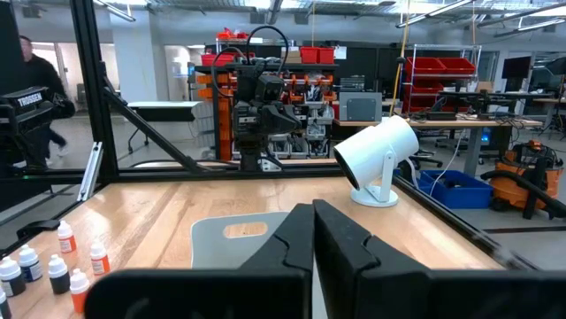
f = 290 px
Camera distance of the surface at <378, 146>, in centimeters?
Depth: 56.7 centimeters.
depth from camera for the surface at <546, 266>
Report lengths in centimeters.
Its depth is about 171.8 centimeters.
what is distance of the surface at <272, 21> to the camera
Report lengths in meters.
Maybe 4.697 meters.
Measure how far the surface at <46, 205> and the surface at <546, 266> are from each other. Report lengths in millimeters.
Roughly 3822 millimeters.
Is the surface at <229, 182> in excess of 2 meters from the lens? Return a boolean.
False
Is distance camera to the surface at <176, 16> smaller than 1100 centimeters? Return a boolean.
True
